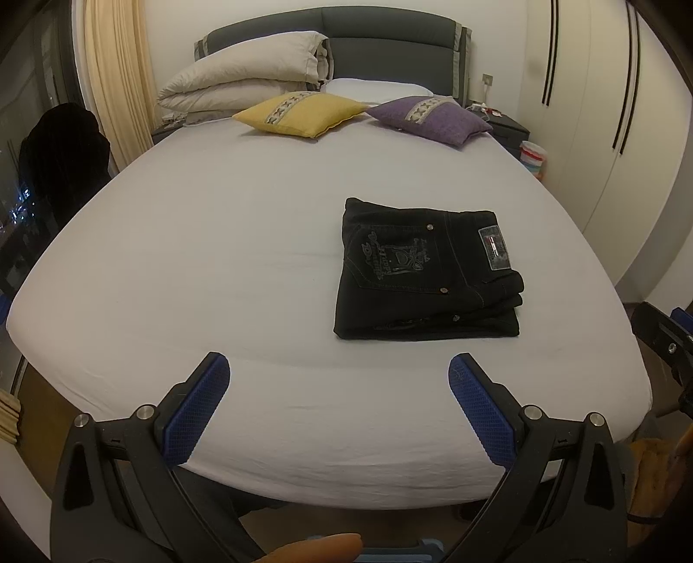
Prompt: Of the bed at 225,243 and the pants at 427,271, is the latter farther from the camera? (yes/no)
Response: No

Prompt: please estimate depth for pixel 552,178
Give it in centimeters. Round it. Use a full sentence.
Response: Along the camera's viewing axis, pixel 552,178 is 134 centimeters out.

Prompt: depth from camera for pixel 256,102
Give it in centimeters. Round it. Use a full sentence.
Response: From the lens, pixel 256,102 is about 121 centimeters away.

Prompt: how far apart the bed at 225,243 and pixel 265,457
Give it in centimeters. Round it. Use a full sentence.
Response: As the crow flies, the bed at 225,243 to pixel 265,457 is 38 centimeters.

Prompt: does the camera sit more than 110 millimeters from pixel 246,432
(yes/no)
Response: Yes

